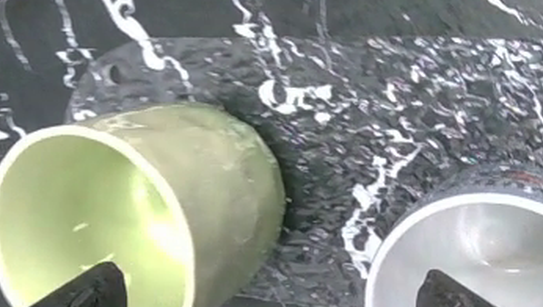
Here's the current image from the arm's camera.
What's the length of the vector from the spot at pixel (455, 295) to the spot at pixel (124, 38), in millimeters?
It's about 235 mm.
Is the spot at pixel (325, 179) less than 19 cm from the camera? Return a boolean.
false
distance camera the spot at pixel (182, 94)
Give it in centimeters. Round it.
31 cm.
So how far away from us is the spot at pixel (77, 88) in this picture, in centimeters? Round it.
I'd estimate 33 cm.
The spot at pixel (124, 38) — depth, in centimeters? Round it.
32 cm.
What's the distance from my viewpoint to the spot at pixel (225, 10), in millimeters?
I'd say 293 mm.
